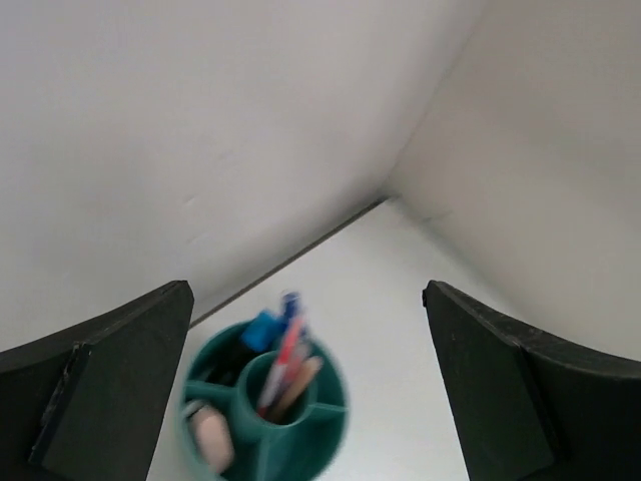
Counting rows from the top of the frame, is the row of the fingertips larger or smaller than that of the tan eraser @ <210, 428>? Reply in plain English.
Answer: The row number is smaller for the fingertips.
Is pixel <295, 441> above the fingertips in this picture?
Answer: No.
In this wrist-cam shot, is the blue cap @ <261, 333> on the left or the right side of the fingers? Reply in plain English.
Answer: Left.
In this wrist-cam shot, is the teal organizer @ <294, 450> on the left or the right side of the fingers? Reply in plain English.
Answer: Left.
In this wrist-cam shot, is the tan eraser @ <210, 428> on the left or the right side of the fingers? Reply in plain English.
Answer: Left.
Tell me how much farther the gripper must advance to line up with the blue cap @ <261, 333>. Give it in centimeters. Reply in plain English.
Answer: Still 8.2 cm.
